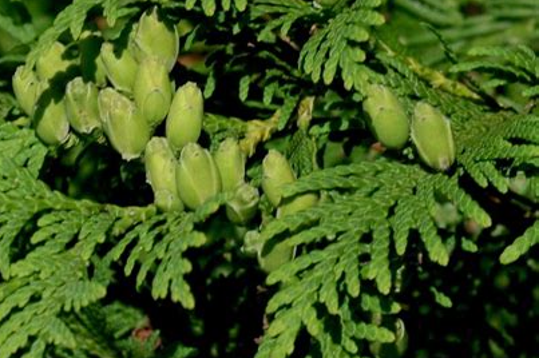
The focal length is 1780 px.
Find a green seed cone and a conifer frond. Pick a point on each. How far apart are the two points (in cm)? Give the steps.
Green seed cone: at (123, 123), depth ≈ 25.7 cm
Conifer frond: at (340, 46), depth ≈ 25.7 cm
Difference across the image ≈ 3.3 cm
Depth difference = 25.7 − 25.7 = 0.0 cm
Straight-line distance = √(difference across the image² + depth difference²) = √(3.3² + 0.0²) = 3.3 cm
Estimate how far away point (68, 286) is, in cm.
25.4
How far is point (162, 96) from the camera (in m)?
0.260
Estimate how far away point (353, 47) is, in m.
0.262
